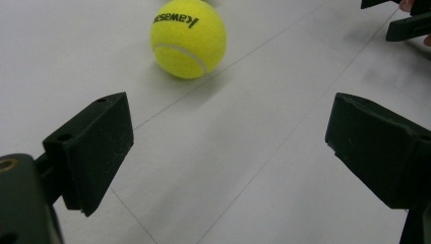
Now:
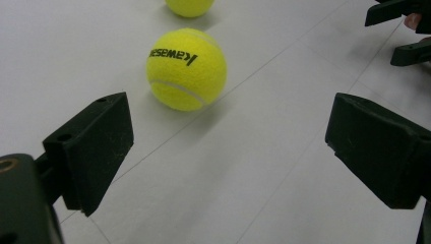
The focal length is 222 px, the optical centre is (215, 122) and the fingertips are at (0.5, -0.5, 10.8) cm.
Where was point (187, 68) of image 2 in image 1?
[189, 31]
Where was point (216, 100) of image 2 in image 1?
[216, 70]
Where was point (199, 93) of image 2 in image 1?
[201, 56]
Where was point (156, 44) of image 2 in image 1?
[159, 11]
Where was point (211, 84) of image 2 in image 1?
[212, 48]
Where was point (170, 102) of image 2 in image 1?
[172, 66]
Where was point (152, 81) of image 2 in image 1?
[156, 46]
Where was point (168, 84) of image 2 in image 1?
[171, 47]
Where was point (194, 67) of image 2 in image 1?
[196, 30]
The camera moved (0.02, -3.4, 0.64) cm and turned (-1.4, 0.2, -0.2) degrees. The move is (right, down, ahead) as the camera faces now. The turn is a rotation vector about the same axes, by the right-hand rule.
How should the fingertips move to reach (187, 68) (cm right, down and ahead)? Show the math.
In image 1: (189, 31)
Lens distortion: small
With the camera's turn undone = (189, 31) rotated by (1.4, -0.2, 0.2) degrees = (188, 24)
Parallax in y = 24 - 68 = -44 px
Pixels from centre = 24 - 122 = -98 px
Depth = (focal length × move down - pixels from centre × move ahead) / parallax = (222 × (-3.4) - (-98) × 0.64) / (-44) = (-754.8 - (-62.72)) / (-44) = -692.08 / (-44) = 15.7 cm
Right of the camera = (x - centre x) × depth / focal length = (187 - 215) × 15.7 / 222 = -2.0 cm
Down from the camera = (y - centre y) × depth / focal length = (68 - 122) × 15.7 / 222 = -3.8 cm
Offset = (right, down, depth) - fingertips = (-2.0, -3.8, 15.7) - (0.5, -0.5, 10.8) = (-2.5, -3.3, 4.9) cm
Between the fingers? no
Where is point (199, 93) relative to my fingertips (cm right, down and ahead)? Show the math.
In image 1: (201, 56)
Lens distortion: small
With the camera's turn undone = (201, 56) rotated by (1.4, -0.2, 0.2) degrees = (200, 50)
Parallax in y = 50 - 93 = -43 px
Pixels from centre = 50 - 122 = -72 px
Depth = (focal length × move down - pixels from centre × move ahead) / parallax = (222 × (-3.4) - (-72) × 0.64) / (-43) = (-754.8 - (-46.08)) / (-43) = -708.72 / (-43) = 16.5 cm
Right of the camera = (x - centre x) × depth / focal length = (199 - 215) × 16.5 / 222 = -1.2 cm
Down from the camera = (y - centre y) × depth / focal length = (93 - 122) × 16.5 / 222 = -2.2 cm
Offset = (right, down, depth) - fingertips = (-1.2, -2.2, 16.5) - (0.5, -0.5, 10.8) = (-1.7, -1.7, 5.7) cm
Between the fingers? no
